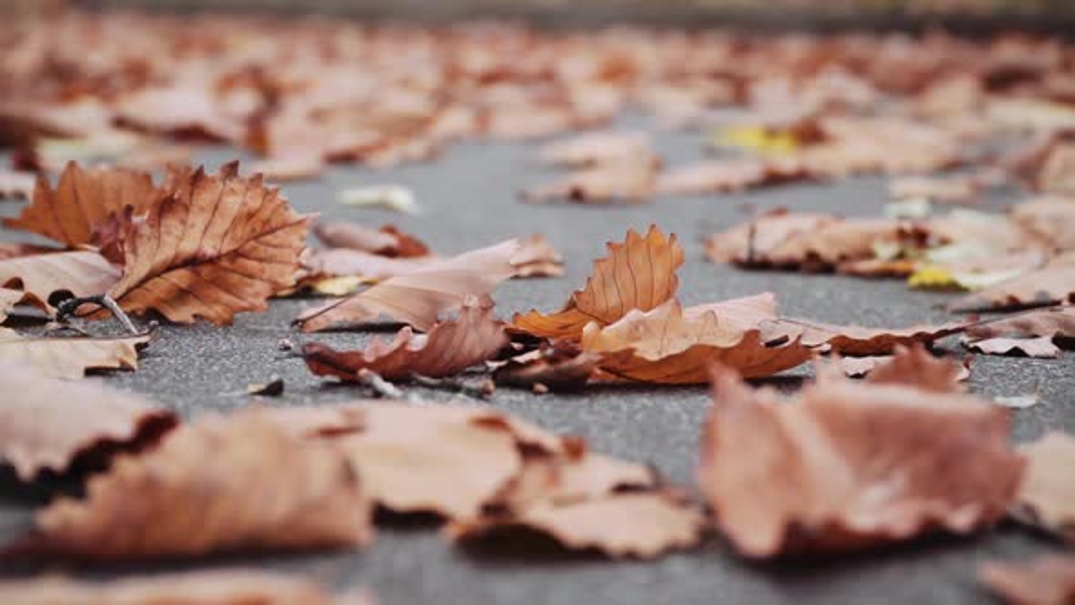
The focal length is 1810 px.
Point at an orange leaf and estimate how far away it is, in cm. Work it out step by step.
Position in the image: (210, 248)
Endpoints: (110, 290), (307, 217)
Apparent size = sqrt((307 - 110)**2 + (290 - 217)**2) = 210 px
Real size ~ 8.8 cm
Depth = focal length * real size / apparent size = 1810 * 8.8 / 210 = 75.8 cm
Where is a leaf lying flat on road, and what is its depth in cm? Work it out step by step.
Position in the image: (212, 498)
Endpoints: (11, 549), (358, 480)
Apparent size = sqrt((358 - 11)**2 + (549 - 480)**2) = 354 px
Real size ~ 10.1 cm
Depth = focal length * real size / apparent size = 1810 * 10.1 / 354 = 51.6 cm
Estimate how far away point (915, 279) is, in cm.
92.5
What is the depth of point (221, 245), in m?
0.757
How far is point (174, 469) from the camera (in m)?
0.517
